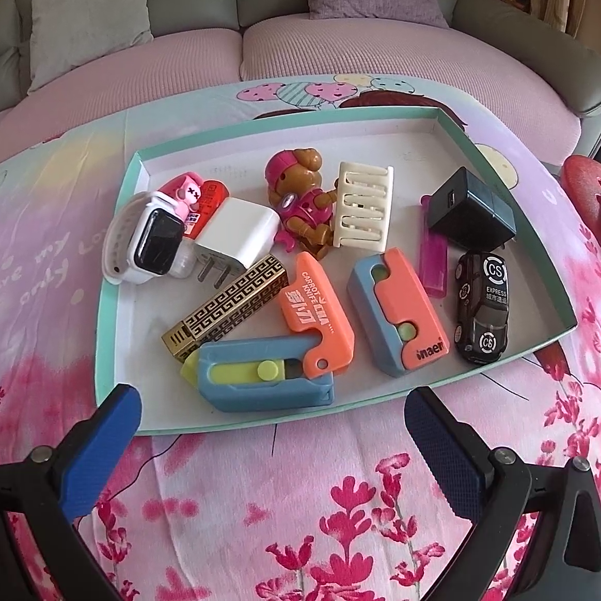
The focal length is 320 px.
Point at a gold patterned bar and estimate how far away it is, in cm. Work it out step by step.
Location: (257, 287)
Edge pixels: (171, 352), (283, 266)
Apparent span = sqrt((283 - 171)^2 + (352 - 266)^2) = 141 px
Physical span ≈ 7.9 cm
Distance = focal length * physical span / apparent span = 320 * 7.9 / 141 = 17.9 cm
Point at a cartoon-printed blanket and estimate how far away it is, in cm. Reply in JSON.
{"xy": [329, 508], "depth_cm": 13.4}
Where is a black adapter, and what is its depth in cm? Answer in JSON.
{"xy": [466, 212], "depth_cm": 16.1}
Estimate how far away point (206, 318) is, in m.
0.172
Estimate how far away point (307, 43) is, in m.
0.438
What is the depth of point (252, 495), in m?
0.141
